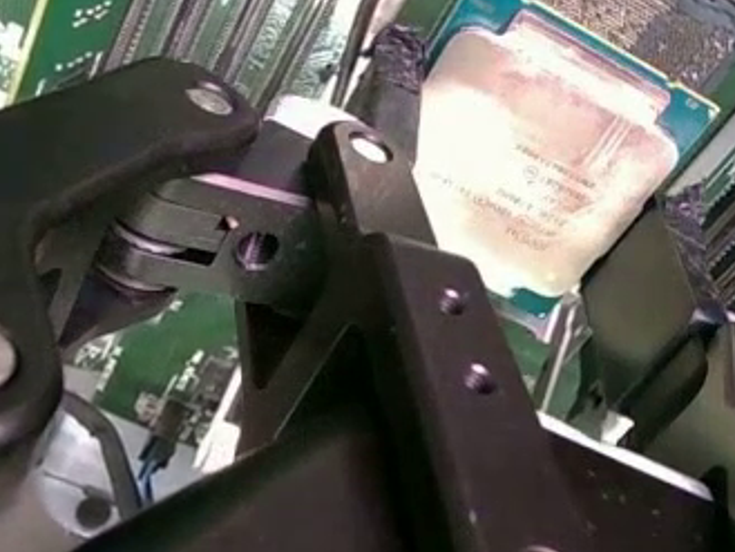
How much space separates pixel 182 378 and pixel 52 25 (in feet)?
0.364

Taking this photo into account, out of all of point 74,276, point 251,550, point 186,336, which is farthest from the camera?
point 186,336

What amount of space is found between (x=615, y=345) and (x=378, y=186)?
0.185ft

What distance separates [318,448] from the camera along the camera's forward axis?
0.074 metres

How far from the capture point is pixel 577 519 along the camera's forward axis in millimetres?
69

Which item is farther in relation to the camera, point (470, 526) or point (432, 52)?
point (432, 52)

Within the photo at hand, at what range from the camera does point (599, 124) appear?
0.136 m

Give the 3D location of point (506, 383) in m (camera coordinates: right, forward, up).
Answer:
(0.012, 0.079, -0.009)

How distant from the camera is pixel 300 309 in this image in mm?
112

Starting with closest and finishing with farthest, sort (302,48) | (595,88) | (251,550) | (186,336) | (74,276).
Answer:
(251,550), (74,276), (595,88), (302,48), (186,336)

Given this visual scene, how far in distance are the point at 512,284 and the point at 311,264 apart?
0.058 metres

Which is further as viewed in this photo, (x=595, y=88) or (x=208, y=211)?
(x=595, y=88)

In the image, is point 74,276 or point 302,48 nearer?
point 74,276

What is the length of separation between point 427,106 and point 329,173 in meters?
0.036

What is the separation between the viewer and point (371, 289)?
0.284 feet

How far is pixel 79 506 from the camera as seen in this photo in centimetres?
29.1

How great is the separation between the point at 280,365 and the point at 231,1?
3.46 inches

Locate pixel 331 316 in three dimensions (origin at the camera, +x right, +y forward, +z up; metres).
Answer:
(-0.004, 0.094, -0.004)

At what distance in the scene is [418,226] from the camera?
0.101 meters

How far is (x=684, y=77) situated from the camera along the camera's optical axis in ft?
0.526

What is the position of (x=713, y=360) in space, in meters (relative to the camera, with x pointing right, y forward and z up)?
(0.046, 0.115, -0.011)

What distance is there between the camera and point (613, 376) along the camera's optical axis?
5.35 inches

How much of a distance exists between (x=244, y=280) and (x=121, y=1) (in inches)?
3.10
